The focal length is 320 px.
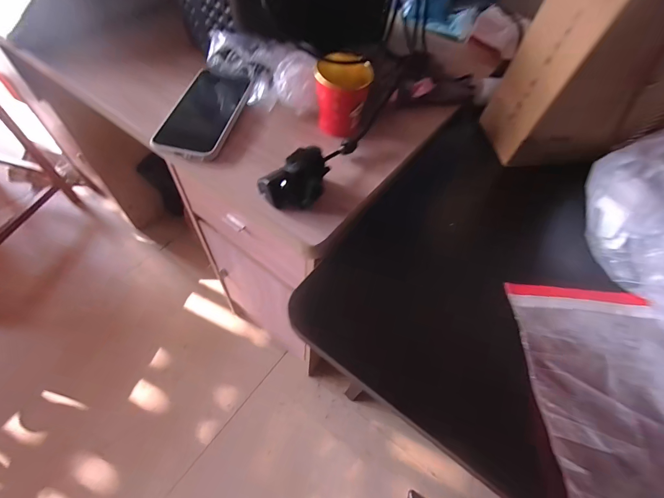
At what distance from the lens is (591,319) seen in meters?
0.310

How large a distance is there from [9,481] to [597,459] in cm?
122.4

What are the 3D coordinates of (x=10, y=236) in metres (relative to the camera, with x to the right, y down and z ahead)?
(-1.064, -0.041, 1.072)

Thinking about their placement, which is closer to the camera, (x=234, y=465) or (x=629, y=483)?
(x=629, y=483)

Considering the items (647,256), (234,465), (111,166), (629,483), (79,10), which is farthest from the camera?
(111,166)

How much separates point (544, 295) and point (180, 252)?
44.36 inches

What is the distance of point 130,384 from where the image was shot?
927 mm

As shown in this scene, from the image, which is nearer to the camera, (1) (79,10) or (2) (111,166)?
(1) (79,10)

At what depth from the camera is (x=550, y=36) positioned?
347 millimetres

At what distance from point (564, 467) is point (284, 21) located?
1.765 feet

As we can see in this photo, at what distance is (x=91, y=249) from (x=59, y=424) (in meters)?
0.566

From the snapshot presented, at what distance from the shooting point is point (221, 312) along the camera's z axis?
1.079 meters

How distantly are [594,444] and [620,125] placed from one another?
0.331 meters

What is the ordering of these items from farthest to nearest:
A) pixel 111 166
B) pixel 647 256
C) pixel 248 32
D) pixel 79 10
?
pixel 111 166 > pixel 79 10 > pixel 248 32 > pixel 647 256

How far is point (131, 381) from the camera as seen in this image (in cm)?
92.9

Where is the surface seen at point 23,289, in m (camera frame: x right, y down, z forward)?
(-1.044, 0.136, 1.096)

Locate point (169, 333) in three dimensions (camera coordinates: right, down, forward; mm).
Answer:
(-504, 263, 1003)

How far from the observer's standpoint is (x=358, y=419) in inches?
37.24

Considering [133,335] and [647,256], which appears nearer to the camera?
[647,256]

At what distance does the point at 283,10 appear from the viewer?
1.341 ft

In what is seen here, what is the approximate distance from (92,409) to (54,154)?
1006mm

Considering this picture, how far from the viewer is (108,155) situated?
102.8cm

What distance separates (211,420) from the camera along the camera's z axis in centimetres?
89.0
